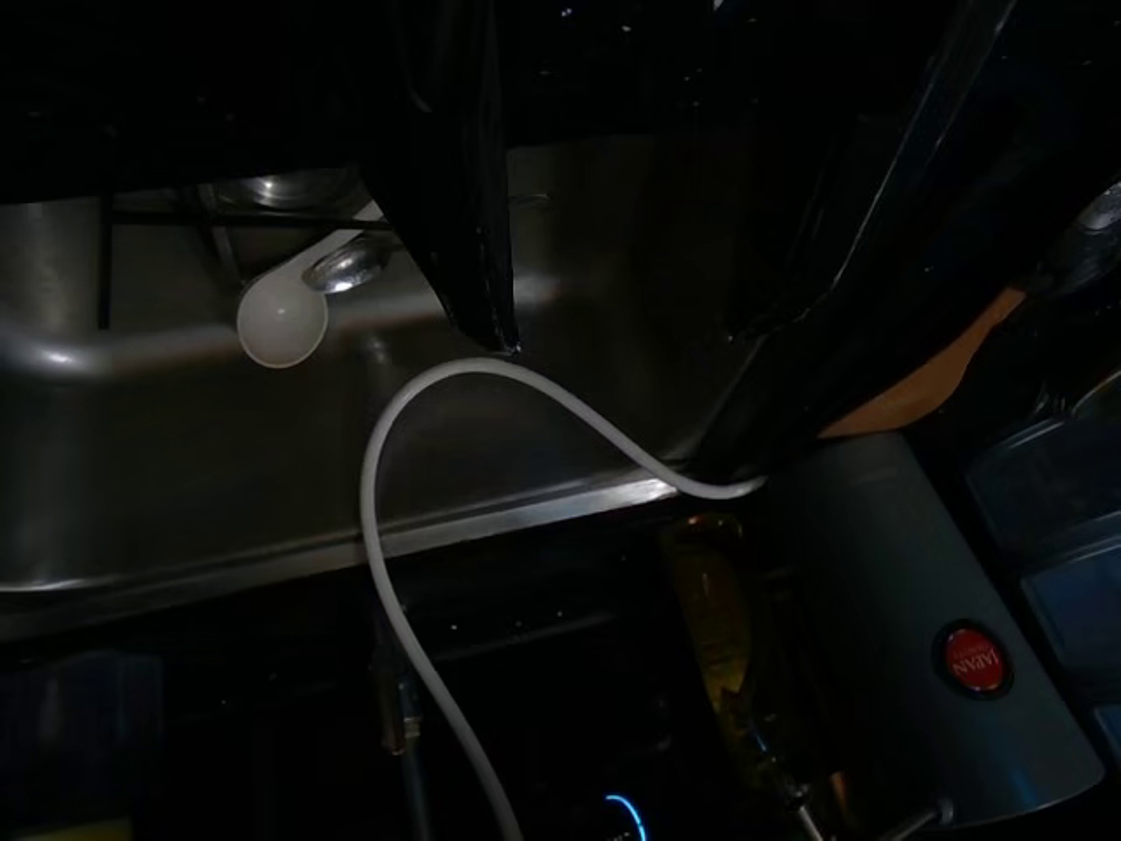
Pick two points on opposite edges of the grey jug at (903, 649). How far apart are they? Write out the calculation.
Real size ≈ 12.2 cm
Edges: (841, 688), (997, 592)
Size in the image = √((997 - 841)² + (688 - 592)²) = 183 px
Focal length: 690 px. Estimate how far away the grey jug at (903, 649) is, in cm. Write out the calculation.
Distance = focal length × real size / size in the image = 690 × 12.2 / 183 = 46.0 cm
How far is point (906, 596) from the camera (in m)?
0.444
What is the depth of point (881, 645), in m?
0.443
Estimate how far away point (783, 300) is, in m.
0.085
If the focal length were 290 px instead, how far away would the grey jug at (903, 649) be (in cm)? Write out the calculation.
Distance = focal length × real size / size in the image = 290 × 12.2 / 183 = 19.3 cm
